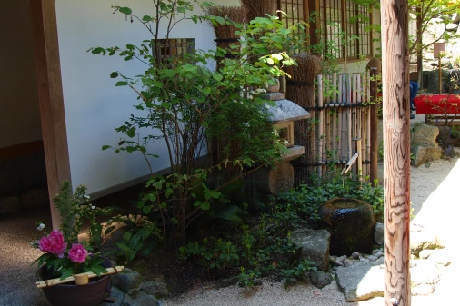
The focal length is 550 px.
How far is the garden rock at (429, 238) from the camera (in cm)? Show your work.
Edge pixels: (410, 242), (444, 243)
Real span ≈ 33.0 cm
Span in the image = sqrt((444 - 410)^2 + (243 - 242)^2) = 34 px
Distance from the camera = focal length * real span / span in the image = 550 * 33.0 / 34 = 533.8 cm
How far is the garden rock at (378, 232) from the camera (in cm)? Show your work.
Edge pixels: (379, 222), (379, 245)
Real span ≈ 23.2 cm
Span in the image = 245 - 222 = 23 px
Distance from the camera = focal length * real span / span in the image = 550 * 23.2 / 23 = 554.8 cm
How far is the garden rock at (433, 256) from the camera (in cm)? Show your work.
Edge pixels: (419, 252), (451, 262)
Real span ≈ 31.6 cm
Span in the image = sqrt((451 - 419)^2 + (262 - 252)^2) = 34 px
Distance from the camera = focal length * real span / span in the image = 550 * 31.6 / 34 = 511.2 cm
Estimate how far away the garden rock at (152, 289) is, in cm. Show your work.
Edge pixels: (140, 287), (169, 292)
Real span ≈ 24.1 cm
Span in the image = sqrt((169 - 140)^2 + (292 - 287)^2) = 29 px
Distance from the camera = focal length * real span / span in the image = 550 * 24.1 / 29 = 457.1 cm
